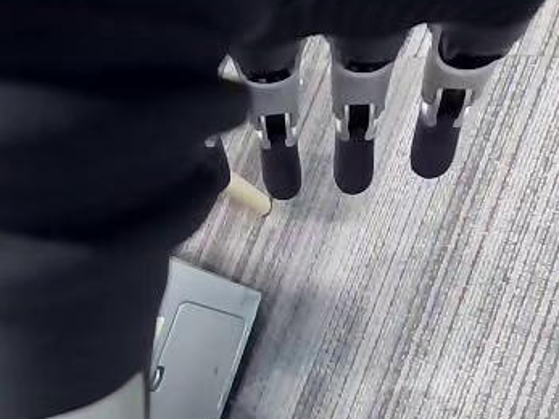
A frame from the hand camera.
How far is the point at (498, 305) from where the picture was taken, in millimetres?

Approximately 439 millimetres.

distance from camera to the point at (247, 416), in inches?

Somewhere near 20.2 inches.

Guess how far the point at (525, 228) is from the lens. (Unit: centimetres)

I'd estimate 45.4 centimetres.

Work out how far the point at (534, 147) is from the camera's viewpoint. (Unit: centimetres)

The point at (534, 147) sits about 48.0 centimetres away.

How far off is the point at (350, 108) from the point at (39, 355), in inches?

Looks like 4.9 inches.

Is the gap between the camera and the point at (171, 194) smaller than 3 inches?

Yes

